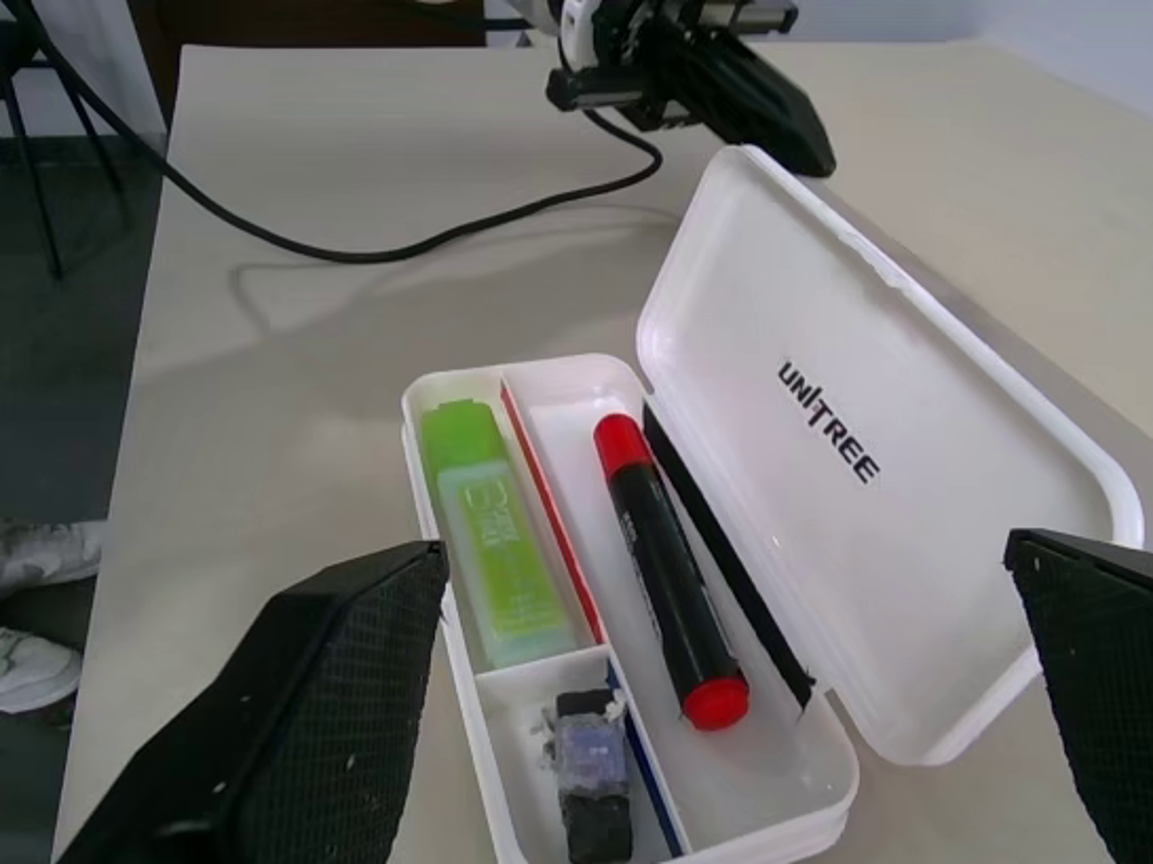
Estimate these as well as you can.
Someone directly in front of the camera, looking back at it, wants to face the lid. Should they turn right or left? left
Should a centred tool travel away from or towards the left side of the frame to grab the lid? away from
